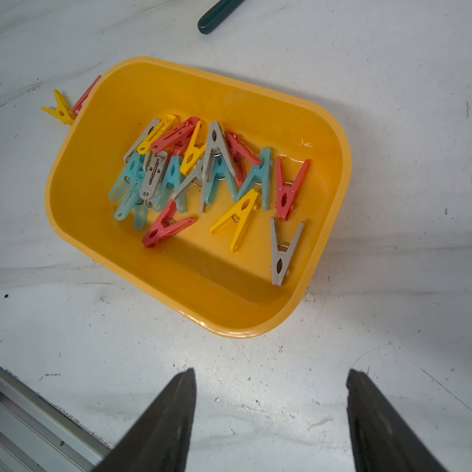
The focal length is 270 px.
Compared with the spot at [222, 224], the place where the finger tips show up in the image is lower.
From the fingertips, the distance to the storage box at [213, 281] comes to 0.16 m.
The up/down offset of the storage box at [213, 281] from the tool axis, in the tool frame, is 0.06 m down.
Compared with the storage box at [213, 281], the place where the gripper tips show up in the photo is lower.
